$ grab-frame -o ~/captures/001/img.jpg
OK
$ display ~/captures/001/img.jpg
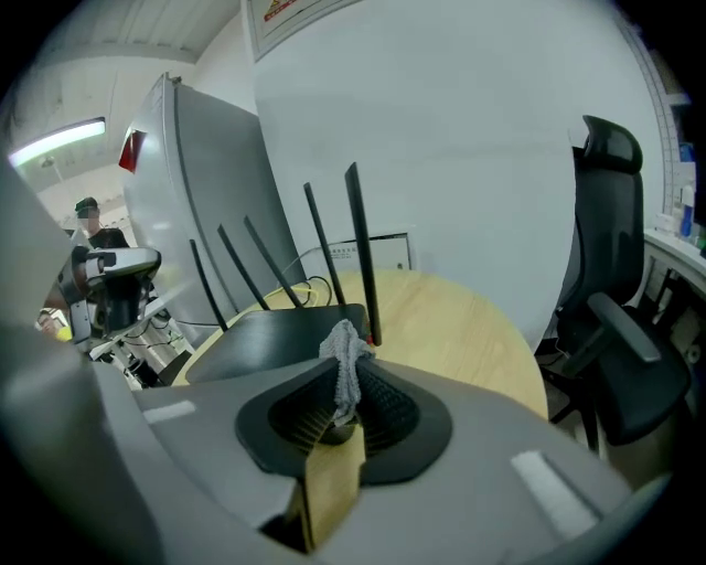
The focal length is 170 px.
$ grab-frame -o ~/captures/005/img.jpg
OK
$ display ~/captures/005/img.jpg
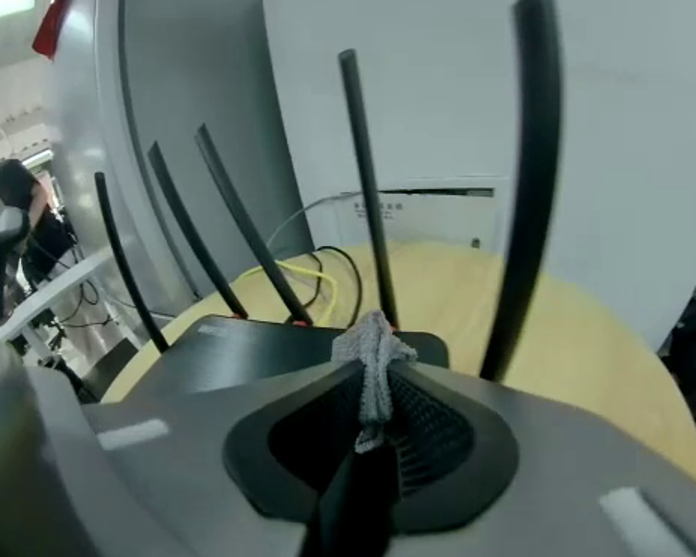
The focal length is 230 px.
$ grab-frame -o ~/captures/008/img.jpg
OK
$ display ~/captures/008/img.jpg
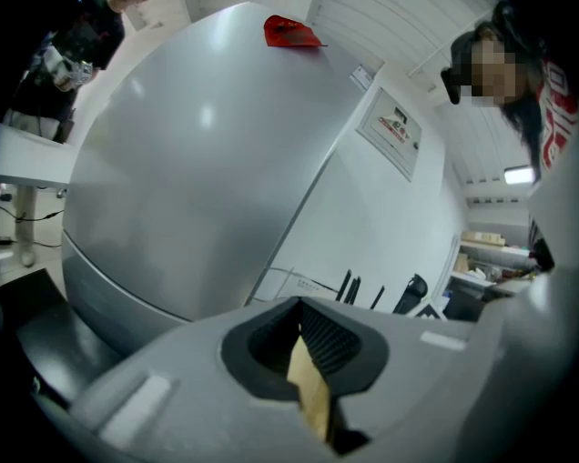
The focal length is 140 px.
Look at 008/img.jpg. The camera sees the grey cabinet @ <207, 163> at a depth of 18.5 centimetres.
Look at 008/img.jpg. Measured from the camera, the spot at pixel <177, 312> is 20.7 centimetres away.
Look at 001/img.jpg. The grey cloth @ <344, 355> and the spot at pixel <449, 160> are 42.8 centimetres apart.
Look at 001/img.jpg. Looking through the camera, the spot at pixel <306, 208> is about 49.0 centimetres away.
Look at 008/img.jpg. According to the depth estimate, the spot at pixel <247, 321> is 6.7 centimetres from the camera.
